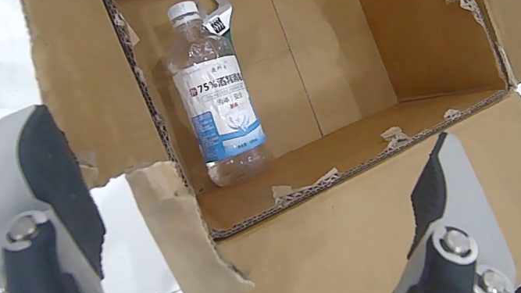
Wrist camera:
Input: Along its longest axis, how long is the blue-and-white label in centimeters? Roughly is fine. Write numbers in words.
Output: Nine centimetres
Input: Before the grasp: does the blue-and-white label fit within a 10 centimetres grip aperture? (Y/N)
Output: Y
Input: Depth to the blue-and-white label, please. (in centimeters) Roughly is fine. Write numbers in words.
Output: Thirty-five centimetres
